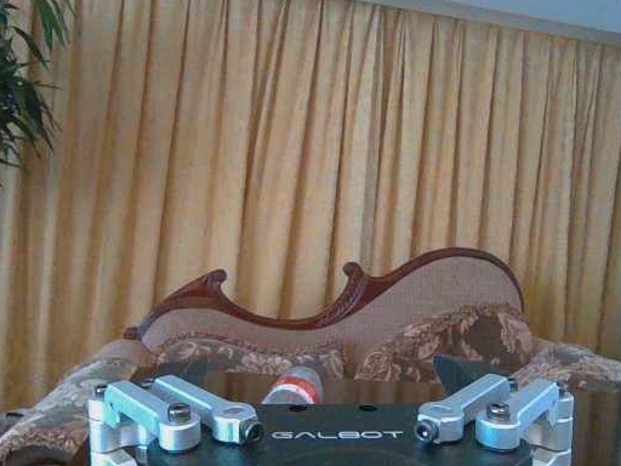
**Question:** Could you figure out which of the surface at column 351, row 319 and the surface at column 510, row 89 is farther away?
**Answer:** The surface at column 510, row 89.

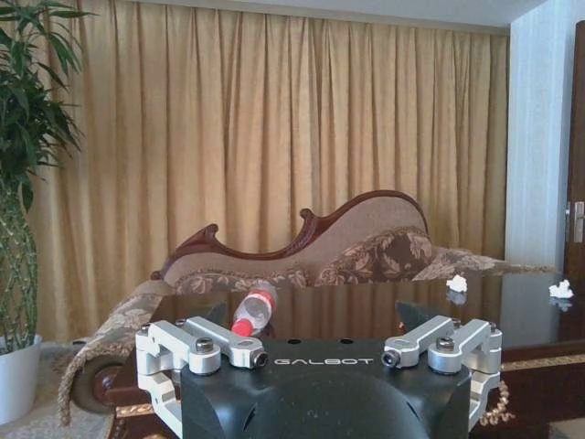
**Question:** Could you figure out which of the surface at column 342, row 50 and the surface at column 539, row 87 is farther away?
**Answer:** The surface at column 342, row 50.

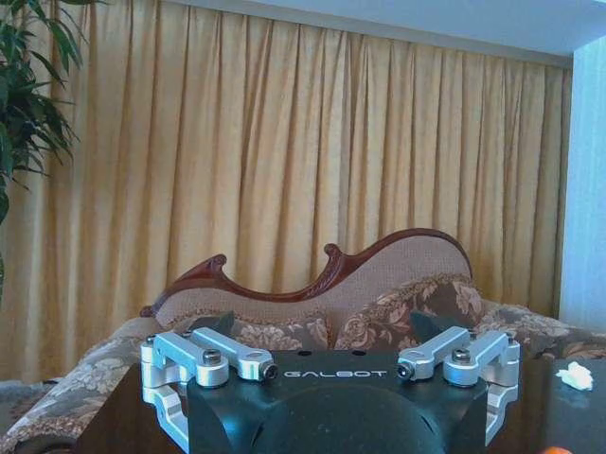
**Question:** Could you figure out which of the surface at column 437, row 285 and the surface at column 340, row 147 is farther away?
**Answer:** The surface at column 340, row 147.

